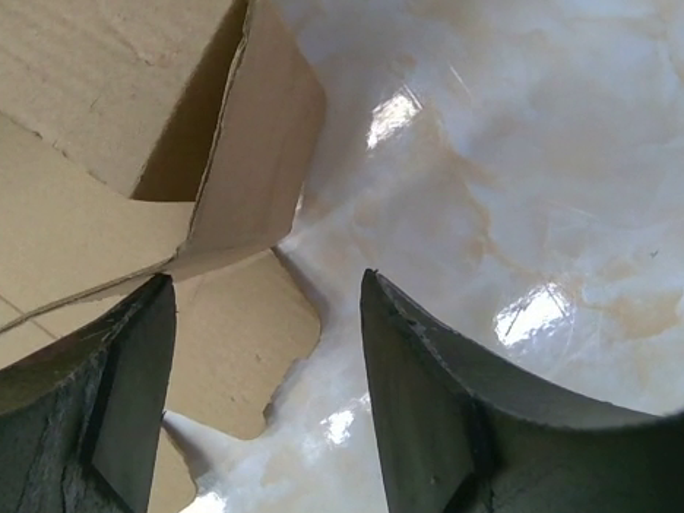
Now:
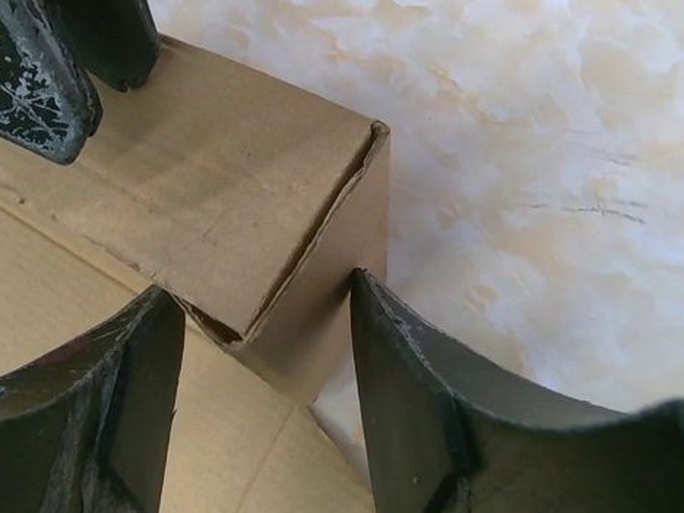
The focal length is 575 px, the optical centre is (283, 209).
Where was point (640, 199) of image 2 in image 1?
out of view
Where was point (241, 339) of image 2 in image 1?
moved
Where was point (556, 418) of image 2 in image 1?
on the gripper
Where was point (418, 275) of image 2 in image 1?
[341, 49]
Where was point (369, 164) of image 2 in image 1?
moved
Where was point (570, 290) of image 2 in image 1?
[488, 51]
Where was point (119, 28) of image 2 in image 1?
moved
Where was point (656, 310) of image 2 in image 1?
[570, 65]
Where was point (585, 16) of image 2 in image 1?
out of view
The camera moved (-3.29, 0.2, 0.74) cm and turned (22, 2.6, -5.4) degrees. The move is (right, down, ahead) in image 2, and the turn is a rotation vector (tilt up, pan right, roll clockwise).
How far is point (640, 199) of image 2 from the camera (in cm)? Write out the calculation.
In image 1: out of view, so can't triangulate
Depth by eye ≈ 18.0 cm
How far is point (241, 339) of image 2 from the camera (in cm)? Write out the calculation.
In image 1: it moved, so can't triangulate
Depth by eye ≈ 10.3 cm
